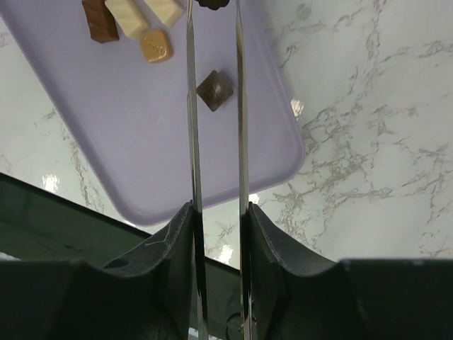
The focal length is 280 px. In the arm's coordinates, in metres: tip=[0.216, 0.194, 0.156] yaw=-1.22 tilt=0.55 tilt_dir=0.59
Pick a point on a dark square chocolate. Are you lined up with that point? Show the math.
Dark square chocolate: at (214, 90)
Spot straight below the gripper: (242, 146)
Gap right in the picture: about -0.023 m
Gap up in the picture: about 0.055 m
Picture right, in the arm's axes = (cos(yaw), sin(yaw)) = (cos(-1.22), sin(-1.22)) = (0.344, -0.939)
Picture up, in the arm's axes = (-sin(yaw), cos(yaw)) = (0.939, 0.344)
Move = gap right * picture right + gap up * picture up = -0.023 * (0.344, -0.939) + 0.055 * (0.939, 0.344) = (0.044, 0.041) m
Target = tip + move = (0.216, 0.194) + (0.044, 0.041) = (0.260, 0.235) m
Distance to move = sqrt(0.044^2 + 0.041^2) = 0.060 m
Lined up (within 0.02 m)? 0.060 >= 0.02, so no
